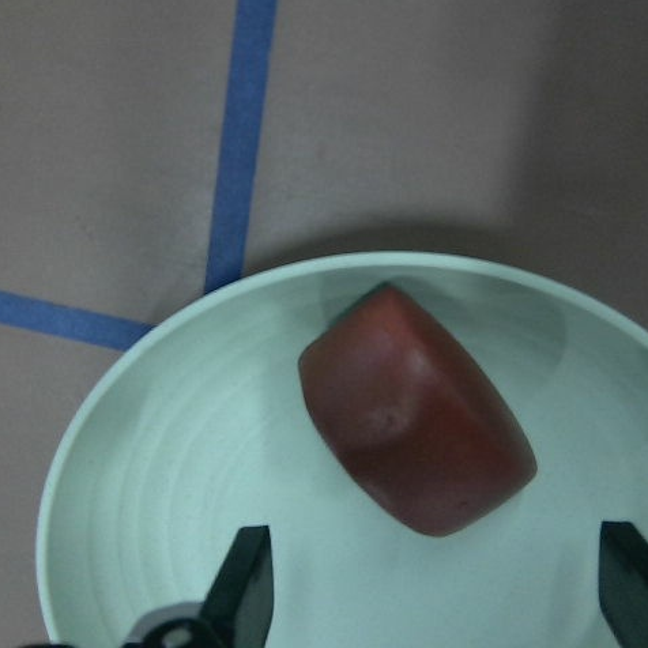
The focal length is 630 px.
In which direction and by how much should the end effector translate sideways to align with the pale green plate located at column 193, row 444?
7 centimetres left.
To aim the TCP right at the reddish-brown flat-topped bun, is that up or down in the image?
Needs to go up.
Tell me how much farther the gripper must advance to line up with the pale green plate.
About 3 centimetres along the axis.
